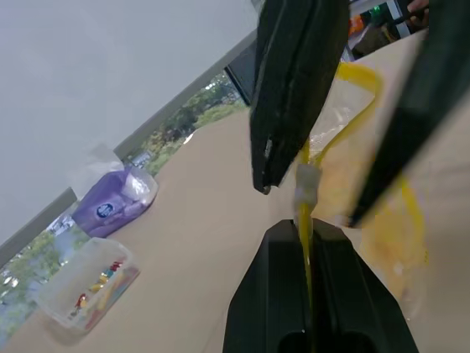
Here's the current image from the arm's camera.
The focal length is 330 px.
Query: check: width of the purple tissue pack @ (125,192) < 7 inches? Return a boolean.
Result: true
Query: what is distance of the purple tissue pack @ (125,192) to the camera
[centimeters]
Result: about 54 centimeters
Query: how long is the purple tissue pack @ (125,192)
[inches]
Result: about 5 inches
